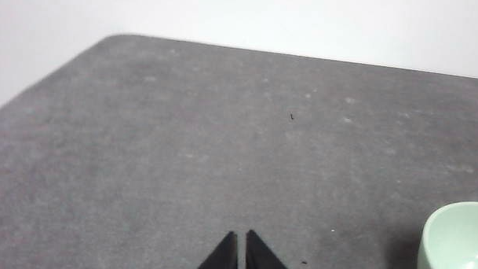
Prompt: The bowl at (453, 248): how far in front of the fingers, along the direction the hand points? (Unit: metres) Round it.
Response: 0.11

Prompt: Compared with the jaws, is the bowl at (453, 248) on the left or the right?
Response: right

